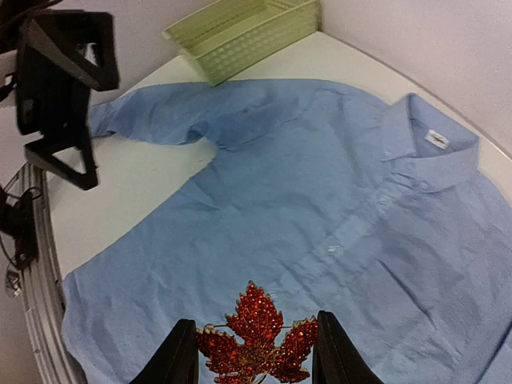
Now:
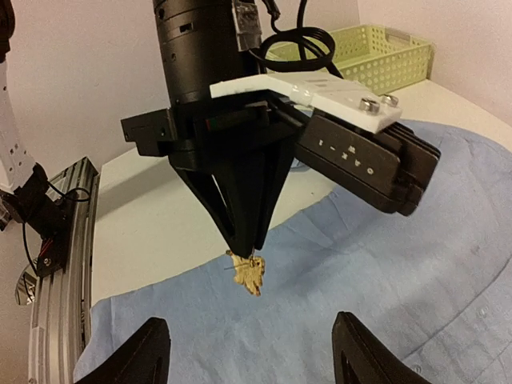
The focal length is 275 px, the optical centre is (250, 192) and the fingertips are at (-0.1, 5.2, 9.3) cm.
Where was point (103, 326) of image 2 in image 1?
[73, 293]
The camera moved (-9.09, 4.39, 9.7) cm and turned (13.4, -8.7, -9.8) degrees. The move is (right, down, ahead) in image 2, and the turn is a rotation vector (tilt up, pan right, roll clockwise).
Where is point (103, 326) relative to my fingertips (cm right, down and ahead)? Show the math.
Same point in image 1: (73, 293)
Lens distortion: too large to triangulate
Depth ~ 26.8 cm
Right of the camera ~ -17.4 cm
Down from the camera ~ 15.9 cm
From the fingertips = (right, down, depth) - fingertips = (-17.4, 15.9, 26.8) - (-0.1, 5.2, 9.3) = (-17.3, 10.7, 17.5) cm
Between the fingers? no
